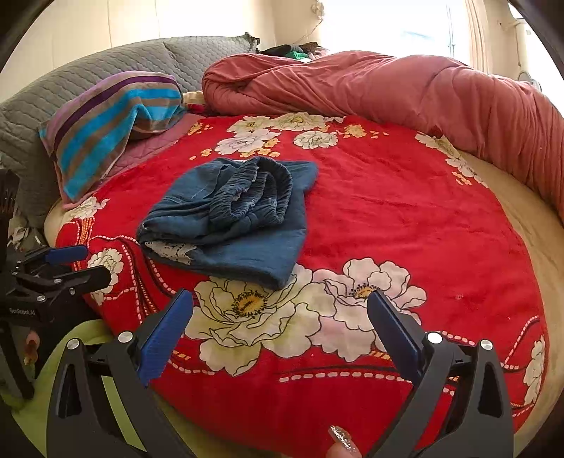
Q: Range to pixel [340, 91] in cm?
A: 54.0 cm
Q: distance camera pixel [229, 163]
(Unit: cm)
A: 31.6 cm
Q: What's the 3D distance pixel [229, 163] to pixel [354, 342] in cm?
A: 28.9 cm
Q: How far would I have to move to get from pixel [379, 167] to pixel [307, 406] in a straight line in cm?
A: 38.7 cm
